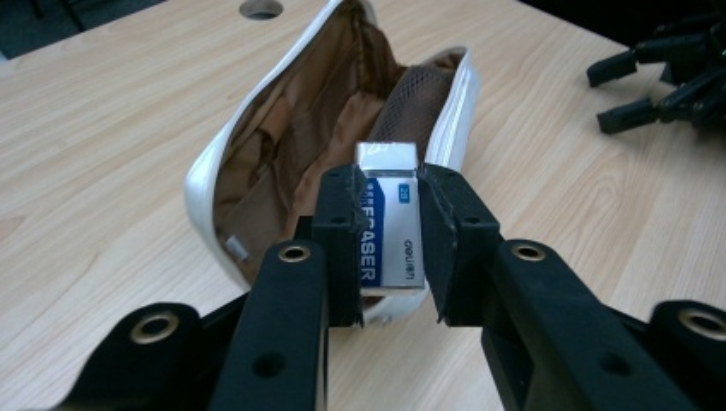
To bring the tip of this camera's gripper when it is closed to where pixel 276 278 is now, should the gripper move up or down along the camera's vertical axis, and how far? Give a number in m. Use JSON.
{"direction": "down", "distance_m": 0.018}

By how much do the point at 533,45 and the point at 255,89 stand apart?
0.366m

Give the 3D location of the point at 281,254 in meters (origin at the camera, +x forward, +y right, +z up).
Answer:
(0.075, -0.016, -0.010)

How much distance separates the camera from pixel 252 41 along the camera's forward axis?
0.390 meters

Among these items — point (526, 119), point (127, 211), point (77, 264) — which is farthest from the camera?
point (526, 119)

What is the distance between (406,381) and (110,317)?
0.176 metres

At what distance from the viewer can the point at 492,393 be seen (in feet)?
0.682

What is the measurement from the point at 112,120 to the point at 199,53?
4.42 inches

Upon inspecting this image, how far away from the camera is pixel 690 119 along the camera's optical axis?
29.4cm

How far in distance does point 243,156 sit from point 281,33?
0.267 meters

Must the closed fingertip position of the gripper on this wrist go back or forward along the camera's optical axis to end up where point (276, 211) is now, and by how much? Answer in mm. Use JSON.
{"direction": "forward", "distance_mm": 128}

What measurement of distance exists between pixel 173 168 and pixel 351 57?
0.163m

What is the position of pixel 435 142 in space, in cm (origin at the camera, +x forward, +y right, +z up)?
(21.0, 4.1, 3.6)

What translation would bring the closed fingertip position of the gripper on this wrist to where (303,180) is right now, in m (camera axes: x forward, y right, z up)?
(0.164, -0.048, 0.014)

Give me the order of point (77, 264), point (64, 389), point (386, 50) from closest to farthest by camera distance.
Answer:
point (64, 389) < point (77, 264) < point (386, 50)

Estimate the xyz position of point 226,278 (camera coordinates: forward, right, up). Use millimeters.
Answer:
(235, -86, -46)

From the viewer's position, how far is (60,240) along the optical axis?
0.242m

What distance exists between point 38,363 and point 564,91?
0.466m

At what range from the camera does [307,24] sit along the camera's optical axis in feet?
1.370

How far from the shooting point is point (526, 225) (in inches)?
10.84

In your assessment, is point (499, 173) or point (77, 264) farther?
point (499, 173)

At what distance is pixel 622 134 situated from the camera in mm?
344

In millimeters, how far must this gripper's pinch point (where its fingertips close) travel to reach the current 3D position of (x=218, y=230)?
99

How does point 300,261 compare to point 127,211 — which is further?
point 127,211

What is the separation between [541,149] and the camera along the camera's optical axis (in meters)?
0.326

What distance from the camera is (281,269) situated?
7.1 centimetres
